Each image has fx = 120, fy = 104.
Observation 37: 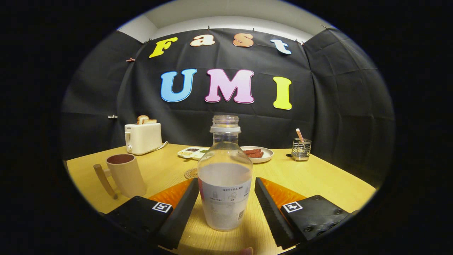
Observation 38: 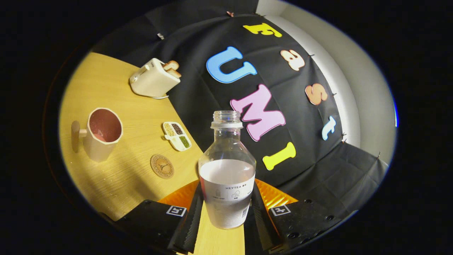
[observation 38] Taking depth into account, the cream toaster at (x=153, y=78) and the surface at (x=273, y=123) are 77.2 cm apart.
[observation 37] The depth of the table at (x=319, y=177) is 26.1 cm.
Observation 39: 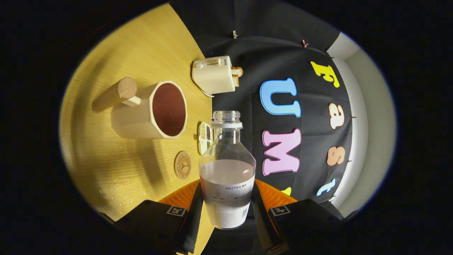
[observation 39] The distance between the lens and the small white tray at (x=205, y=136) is 44.0 cm.
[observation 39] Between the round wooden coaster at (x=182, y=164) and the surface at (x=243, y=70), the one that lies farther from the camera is the surface at (x=243, y=70).
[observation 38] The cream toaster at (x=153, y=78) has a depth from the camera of 34.1 cm.
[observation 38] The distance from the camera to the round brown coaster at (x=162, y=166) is 29.2 cm.
